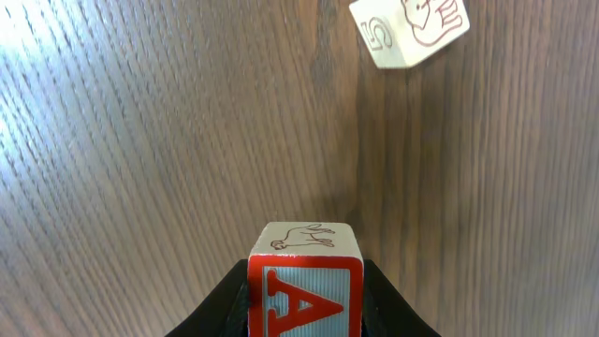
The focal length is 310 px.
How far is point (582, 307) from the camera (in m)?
0.246
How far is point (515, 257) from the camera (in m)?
0.207
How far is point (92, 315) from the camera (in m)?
0.142
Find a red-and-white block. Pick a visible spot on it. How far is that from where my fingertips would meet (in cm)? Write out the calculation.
Where the fingertips would meet: pixel (298, 276), depth ≈ 9.5 cm
Red-and-white block: pixel (306, 263), depth ≈ 7.6 cm
Ahead = object depth - fingertip depth = 7.6 - 9.5 = -1.9 cm
Right of the fingertips ≈ 0.2 cm
Down from the fingertips ≈ -1.0 cm
Straight-line distance = √(ahead² + right² + down²) = √((-1.9)² + 0.2² + (-1.0)²) = 2.2 cm
